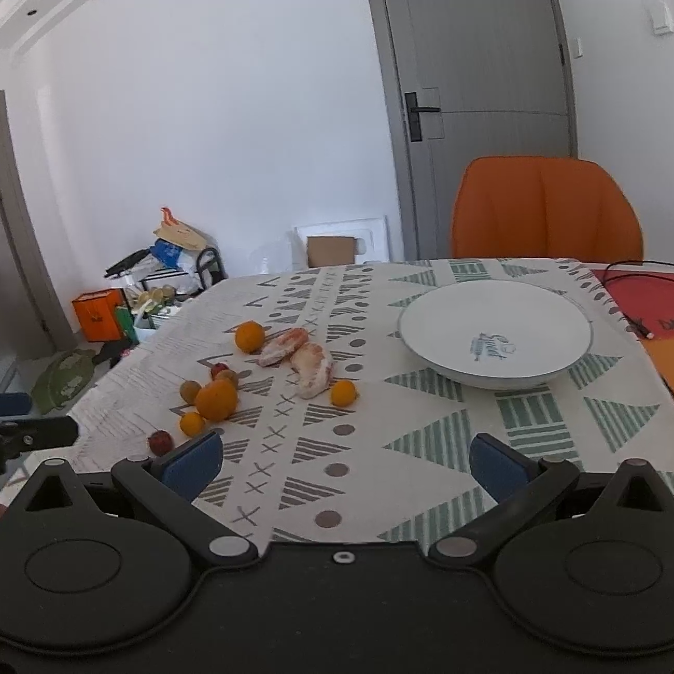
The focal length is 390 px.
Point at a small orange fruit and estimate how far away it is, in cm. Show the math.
Location: (250, 335)
Endpoints: (250, 321), (250, 353)
Size in the image = 353 - 321 = 32 px
Physical size ~ 3.9 cm
Depth = focal length * physical size / size in the image = 390 * 3.9 / 32 = 47.5 cm
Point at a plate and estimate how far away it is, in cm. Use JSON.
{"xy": [495, 335], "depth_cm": 41.7}
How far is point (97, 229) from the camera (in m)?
2.098
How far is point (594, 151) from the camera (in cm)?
123.6
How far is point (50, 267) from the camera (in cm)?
215.3
